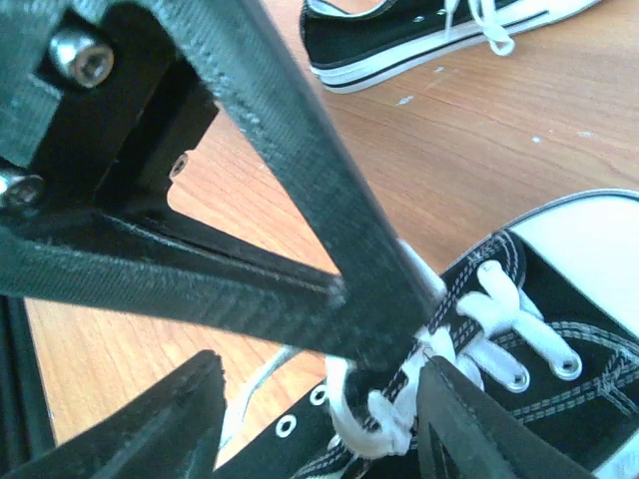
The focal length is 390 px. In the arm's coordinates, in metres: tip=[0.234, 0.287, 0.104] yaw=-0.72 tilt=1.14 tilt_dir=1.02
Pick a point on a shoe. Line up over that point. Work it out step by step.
Shoe: at (360, 50)
Spot straight below the gripper: (324, 377)
Error right in the picture ≈ 0.006 m
Error up in the picture ≈ 0.266 m
Picture right, in the arm's axes = (cos(yaw), sin(yaw)) = (cos(-0.72), sin(-0.72)) = (0.752, -0.659)
Picture up, in the arm's axes = (-sin(yaw), cos(yaw)) = (0.659, 0.752)
Move = error right × picture right + error up × picture up = 0.006 × (0.752, -0.659) + 0.266 × (0.659, 0.752) = (0.180, 0.196) m
Goal = tip + move = (0.234, 0.287) + (0.180, 0.196) = (0.414, 0.483) m
Length of the move = √(0.180² + 0.196²) = 0.266 m
Lined up to begin with (within 0.02 m)? 0.266 ≥ 0.02, so no
